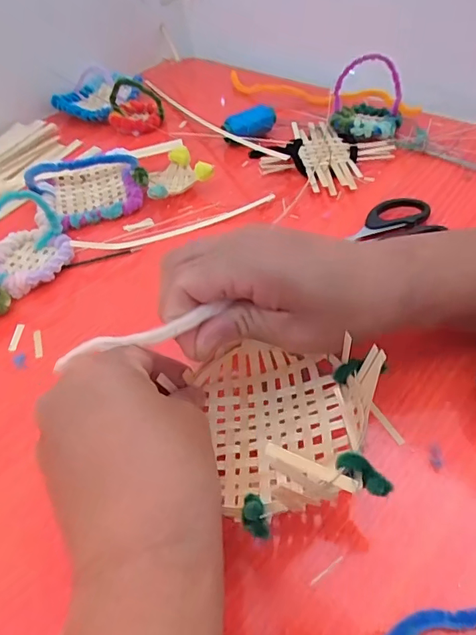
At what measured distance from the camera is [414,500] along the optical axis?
9.15 inches

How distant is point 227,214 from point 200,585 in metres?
0.297

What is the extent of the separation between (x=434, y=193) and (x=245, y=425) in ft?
0.908

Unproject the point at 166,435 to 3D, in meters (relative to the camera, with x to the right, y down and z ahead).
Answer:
(-0.028, 0.045, 0.181)

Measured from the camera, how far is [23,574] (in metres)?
0.222

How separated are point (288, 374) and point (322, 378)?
2.3 cm

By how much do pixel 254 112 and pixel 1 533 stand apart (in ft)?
1.336

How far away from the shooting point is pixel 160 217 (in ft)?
1.334

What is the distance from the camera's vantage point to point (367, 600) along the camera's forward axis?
204 millimetres

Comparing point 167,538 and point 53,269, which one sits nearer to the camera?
point 167,538

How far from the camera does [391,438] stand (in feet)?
0.824

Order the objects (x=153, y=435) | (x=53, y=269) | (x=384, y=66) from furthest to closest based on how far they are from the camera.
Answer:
(x=384, y=66) > (x=53, y=269) > (x=153, y=435)

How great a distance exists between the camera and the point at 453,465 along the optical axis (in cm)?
24.3

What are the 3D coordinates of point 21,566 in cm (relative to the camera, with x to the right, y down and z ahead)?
(-10.4, 11.9, 22.4)

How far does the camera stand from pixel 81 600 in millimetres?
152

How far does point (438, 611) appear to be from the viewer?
0.641 feet

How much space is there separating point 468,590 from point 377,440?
7.5cm

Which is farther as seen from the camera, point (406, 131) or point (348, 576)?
point (406, 131)

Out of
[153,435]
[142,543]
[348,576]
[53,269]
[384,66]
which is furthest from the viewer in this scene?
[384,66]

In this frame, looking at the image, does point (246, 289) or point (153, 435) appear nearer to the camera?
point (153, 435)

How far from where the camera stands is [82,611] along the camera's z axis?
0.150 metres

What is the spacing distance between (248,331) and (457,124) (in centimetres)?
36.7

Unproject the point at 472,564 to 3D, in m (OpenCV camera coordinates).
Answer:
(0.106, 0.111, 0.213)
